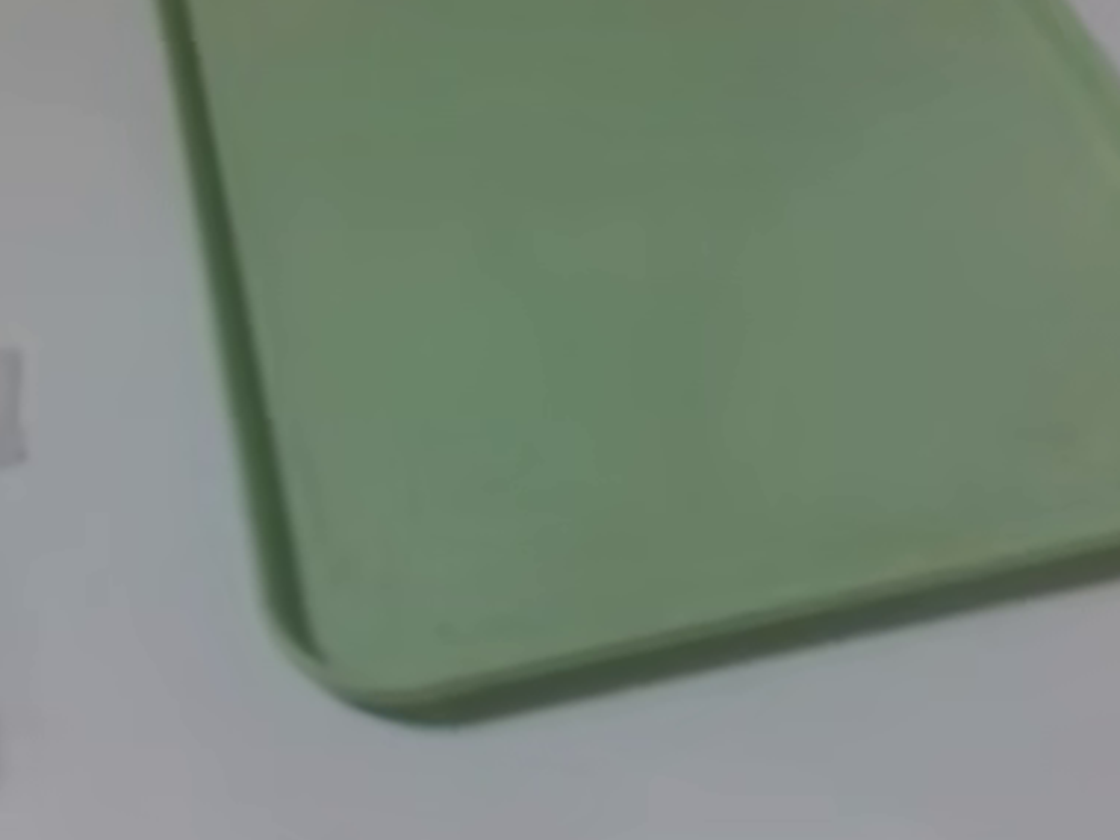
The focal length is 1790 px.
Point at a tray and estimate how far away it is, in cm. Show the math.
Pixel: (708, 260)
Endpoints: (217, 274), (1106, 62)
Apparent span = √((1106 - 217)² + (274 - 62)²) = 914 px
Physical span ≈ 26.4 cm
Distance = focal length · physical span / apparent span = 1790 · 26.4 / 914 = 51.7 cm
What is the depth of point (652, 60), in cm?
54.3
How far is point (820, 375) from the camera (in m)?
0.465
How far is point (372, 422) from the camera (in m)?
0.464
